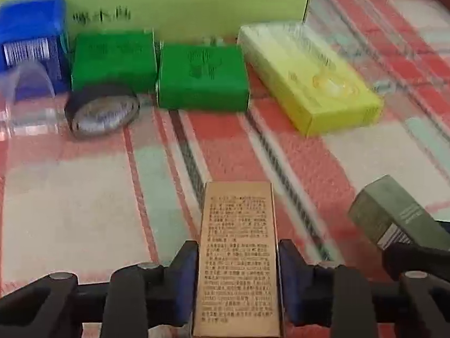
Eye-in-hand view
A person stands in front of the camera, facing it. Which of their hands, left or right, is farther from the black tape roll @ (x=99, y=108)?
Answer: left
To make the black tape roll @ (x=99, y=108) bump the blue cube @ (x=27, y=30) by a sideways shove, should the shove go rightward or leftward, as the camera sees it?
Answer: leftward
